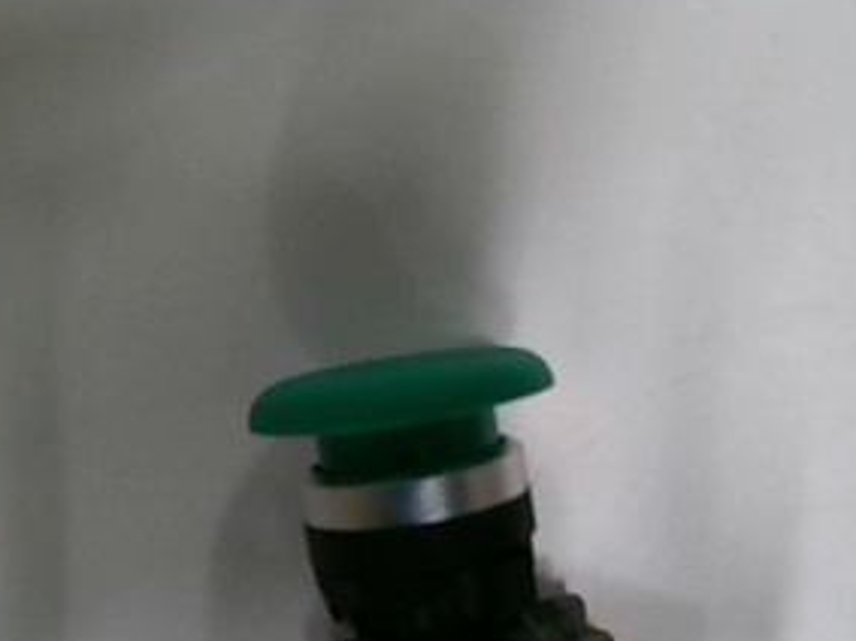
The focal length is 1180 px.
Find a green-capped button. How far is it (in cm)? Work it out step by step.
Pixel: (388, 418)
Endpoints: (273, 437), (520, 398)
Size in the image = √((520 - 273)² + (437 - 398)²) = 250 px
Physical size ≈ 3.1 cm
Distance = focal length × physical size / size in the image = 1180 × 3.1 / 250 = 14.6 cm
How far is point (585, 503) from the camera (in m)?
0.174
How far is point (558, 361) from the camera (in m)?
0.174
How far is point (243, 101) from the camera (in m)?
0.169
